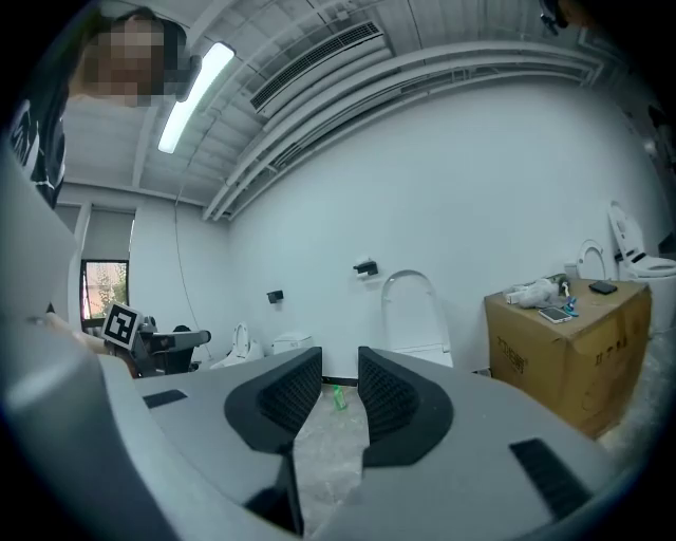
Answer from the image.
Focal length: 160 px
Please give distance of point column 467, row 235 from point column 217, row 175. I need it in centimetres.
Best guess: 294 centimetres.

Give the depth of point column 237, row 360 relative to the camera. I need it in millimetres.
1523 millimetres, roughly.

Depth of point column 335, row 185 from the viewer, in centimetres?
Estimated at 148 centimetres.

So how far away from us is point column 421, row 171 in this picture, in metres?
1.09 metres from the camera.

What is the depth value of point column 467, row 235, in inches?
Roughly 37 inches.

